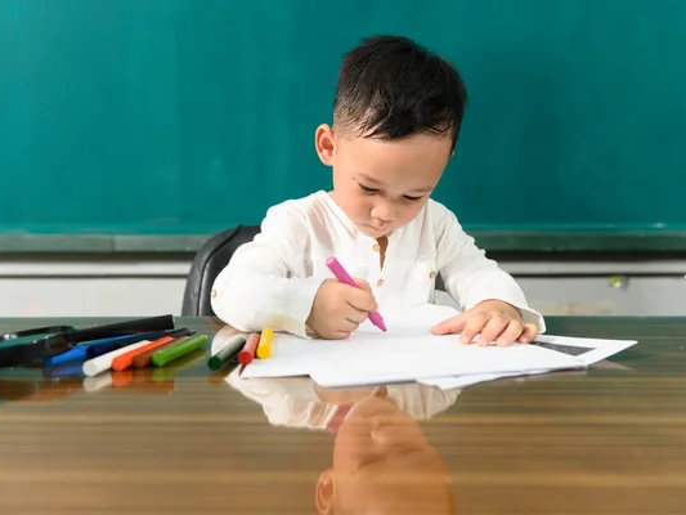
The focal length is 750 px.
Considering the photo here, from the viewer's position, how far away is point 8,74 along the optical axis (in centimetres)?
161

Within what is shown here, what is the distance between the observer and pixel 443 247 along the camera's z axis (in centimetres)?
125

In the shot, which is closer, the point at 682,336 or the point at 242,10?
the point at 682,336

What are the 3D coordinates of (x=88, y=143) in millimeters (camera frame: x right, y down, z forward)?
(-552, -247, 1632)

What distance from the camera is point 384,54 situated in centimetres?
106

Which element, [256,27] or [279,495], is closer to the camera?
[279,495]

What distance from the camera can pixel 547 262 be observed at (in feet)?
5.29

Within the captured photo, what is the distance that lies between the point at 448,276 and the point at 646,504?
85cm

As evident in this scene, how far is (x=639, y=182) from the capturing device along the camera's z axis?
1.64 m

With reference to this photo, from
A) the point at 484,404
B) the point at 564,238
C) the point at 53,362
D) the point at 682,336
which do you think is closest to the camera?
the point at 484,404

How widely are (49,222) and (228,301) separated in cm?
88

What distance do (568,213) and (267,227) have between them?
78 centimetres

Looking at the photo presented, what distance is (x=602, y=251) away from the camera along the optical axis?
5.26 feet

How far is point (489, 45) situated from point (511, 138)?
204 millimetres

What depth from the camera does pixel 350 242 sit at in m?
1.17

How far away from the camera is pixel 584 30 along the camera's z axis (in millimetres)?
1614

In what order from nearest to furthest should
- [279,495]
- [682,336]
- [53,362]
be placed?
[279,495] → [53,362] → [682,336]

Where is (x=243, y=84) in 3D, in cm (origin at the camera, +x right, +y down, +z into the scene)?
(-21, -38, 163)

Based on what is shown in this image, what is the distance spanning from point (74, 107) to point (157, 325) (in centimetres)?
92

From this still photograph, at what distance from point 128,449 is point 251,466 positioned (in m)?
0.09

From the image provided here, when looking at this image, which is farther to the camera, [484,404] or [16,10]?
[16,10]

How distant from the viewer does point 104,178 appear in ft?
5.39

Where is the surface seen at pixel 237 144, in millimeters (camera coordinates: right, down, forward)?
(-230, -246, 1640)
